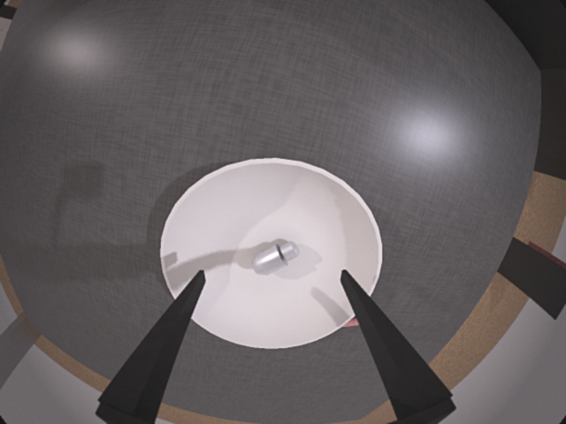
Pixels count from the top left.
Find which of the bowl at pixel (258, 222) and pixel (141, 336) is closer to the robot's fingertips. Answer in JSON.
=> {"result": "bowl"}
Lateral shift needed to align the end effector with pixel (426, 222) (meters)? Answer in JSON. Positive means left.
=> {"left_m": -0.161}
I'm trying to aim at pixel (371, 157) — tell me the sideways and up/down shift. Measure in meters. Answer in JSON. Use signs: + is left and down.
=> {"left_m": -0.085, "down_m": -0.073}
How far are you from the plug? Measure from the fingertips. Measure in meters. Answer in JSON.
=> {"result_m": 0.037}
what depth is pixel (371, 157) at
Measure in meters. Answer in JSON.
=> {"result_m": 0.171}
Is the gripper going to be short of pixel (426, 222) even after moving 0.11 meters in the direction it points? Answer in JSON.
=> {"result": false}
